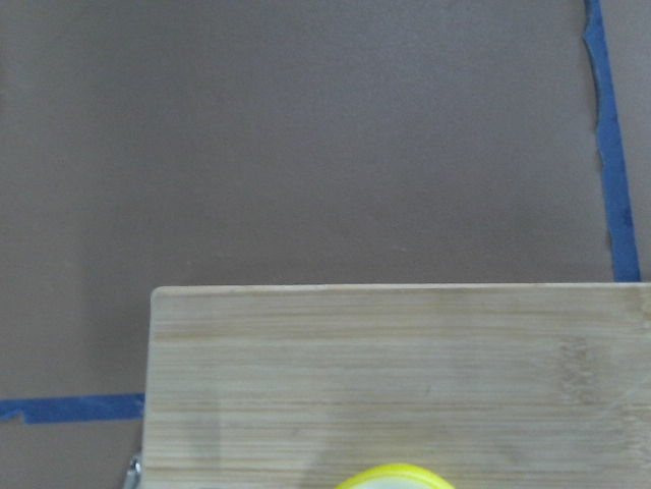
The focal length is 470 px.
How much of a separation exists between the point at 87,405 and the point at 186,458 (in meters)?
0.05

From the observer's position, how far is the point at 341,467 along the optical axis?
0.17m

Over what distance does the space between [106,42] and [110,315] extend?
4.87 inches

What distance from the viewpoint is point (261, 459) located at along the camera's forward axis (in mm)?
171

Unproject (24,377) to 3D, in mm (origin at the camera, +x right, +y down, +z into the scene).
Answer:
(-126, 56, 195)

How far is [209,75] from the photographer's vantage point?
209mm

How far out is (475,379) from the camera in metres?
0.17

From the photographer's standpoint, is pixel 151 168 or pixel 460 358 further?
pixel 151 168

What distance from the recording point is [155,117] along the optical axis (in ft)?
0.68

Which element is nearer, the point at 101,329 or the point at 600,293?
the point at 600,293

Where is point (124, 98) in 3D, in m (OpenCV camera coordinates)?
(-0.090, -0.065, 0.210)

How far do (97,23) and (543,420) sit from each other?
0.822 ft

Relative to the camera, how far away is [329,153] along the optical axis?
201 mm

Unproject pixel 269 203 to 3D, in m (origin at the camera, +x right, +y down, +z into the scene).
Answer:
(-0.024, -0.017, 0.199)

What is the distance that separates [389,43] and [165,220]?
124 mm

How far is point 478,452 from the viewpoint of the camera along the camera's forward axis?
16.7 centimetres

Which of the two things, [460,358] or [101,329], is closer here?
[460,358]

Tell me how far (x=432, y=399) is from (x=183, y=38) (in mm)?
186

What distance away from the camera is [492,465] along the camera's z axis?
16.6 cm

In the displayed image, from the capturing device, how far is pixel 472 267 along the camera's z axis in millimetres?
191

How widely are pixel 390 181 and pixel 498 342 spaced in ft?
0.25
